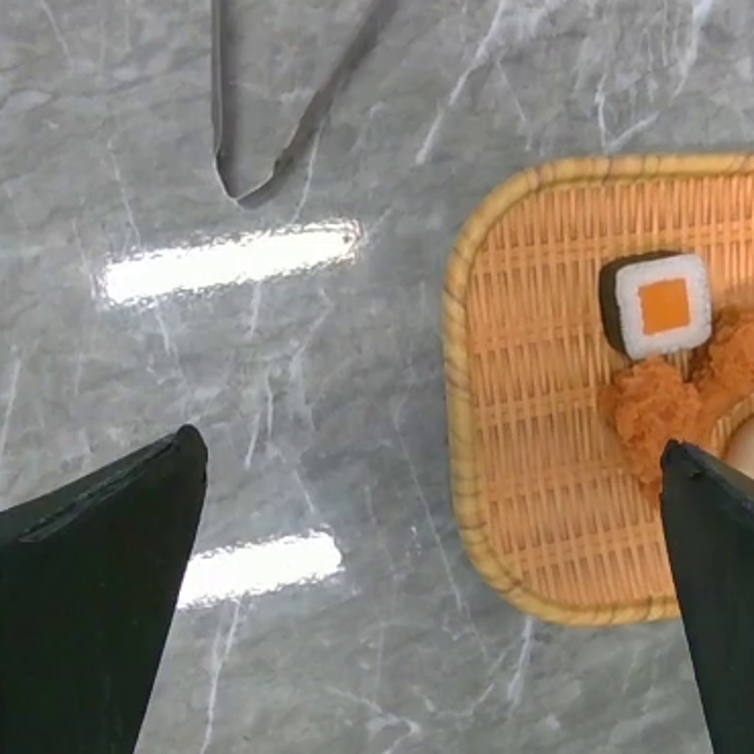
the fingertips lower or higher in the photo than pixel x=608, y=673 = higher
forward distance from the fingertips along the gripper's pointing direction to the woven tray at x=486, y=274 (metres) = 0.16
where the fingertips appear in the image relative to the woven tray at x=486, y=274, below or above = below
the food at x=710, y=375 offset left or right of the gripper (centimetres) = right: 11
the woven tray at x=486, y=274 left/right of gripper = right
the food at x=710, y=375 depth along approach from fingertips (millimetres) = 130
